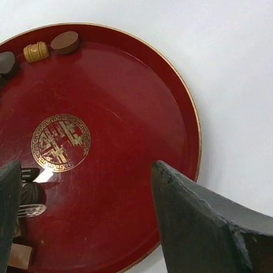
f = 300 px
is the point at (188, 6) behind the point at (122, 114) depth-wise Yes.
How far is the point at (243, 159) from where the picture was taken? Roughly is fine. Spell it out. Thirty-three centimetres.
Could you figure out which of the point at (153, 15) and the dark-red plate seen at (121, 139) is farther away? The point at (153, 15).
How far does the camera sit from the point at (116, 33)? Roughly is fine. Spell it out. Thirty-six centimetres.
